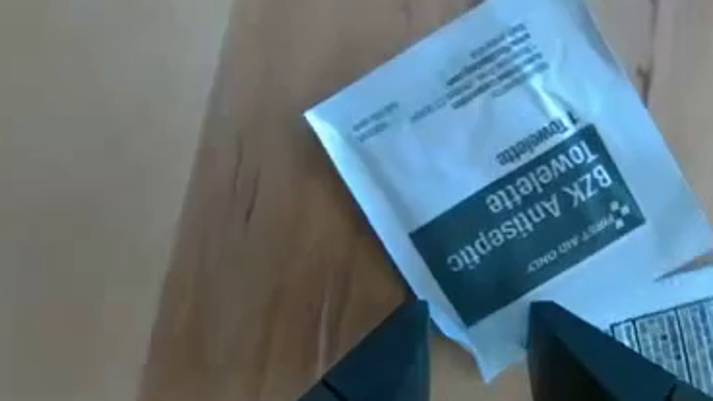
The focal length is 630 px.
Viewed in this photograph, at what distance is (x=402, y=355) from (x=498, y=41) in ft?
0.18

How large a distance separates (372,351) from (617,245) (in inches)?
1.81

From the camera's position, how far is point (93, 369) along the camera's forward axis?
103mm

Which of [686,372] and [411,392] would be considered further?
[686,372]

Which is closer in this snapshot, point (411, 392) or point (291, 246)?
point (411, 392)

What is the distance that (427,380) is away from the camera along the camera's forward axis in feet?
0.31

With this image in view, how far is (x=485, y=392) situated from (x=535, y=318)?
1.7 cm

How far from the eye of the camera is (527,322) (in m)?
0.10

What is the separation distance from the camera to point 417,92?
0.338 ft

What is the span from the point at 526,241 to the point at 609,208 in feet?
0.05

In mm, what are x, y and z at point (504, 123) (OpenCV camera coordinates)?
(24, -13, 101)

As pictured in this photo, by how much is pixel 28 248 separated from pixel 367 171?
2.13 inches

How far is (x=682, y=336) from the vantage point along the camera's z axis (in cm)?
10.2

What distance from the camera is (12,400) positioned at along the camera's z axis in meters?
0.10

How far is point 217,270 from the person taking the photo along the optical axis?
104 mm

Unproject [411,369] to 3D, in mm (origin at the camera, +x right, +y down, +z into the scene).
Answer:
(7, 21, 79)

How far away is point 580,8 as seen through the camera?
0.10 metres

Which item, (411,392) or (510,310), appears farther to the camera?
(510,310)

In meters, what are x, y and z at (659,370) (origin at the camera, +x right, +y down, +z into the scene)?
(0.037, 0.021, 0.072)

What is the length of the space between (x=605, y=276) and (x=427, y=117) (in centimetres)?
4.0

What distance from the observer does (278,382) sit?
104 millimetres
